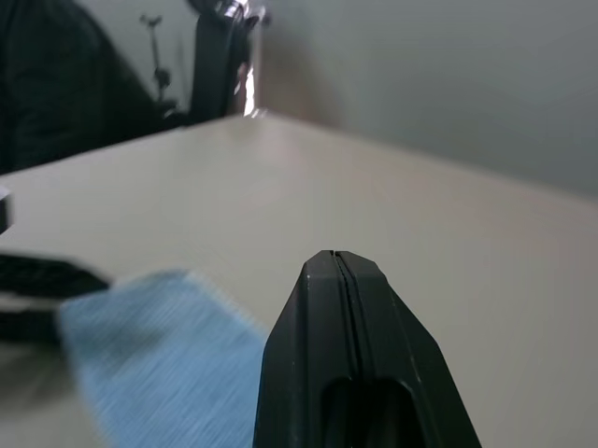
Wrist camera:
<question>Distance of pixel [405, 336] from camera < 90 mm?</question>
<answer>Yes</answer>
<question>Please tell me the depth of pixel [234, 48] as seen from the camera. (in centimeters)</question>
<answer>Approximately 87.7 cm.</answer>
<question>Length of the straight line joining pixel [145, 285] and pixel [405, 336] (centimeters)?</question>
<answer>Around 26.6 cm.</answer>
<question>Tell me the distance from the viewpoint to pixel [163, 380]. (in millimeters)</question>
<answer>It's roughly 214 mm from the lens.</answer>
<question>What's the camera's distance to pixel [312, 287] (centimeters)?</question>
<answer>Roughly 7.3 cm from the viewpoint.</answer>
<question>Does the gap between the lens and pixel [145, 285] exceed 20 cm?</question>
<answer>Yes</answer>
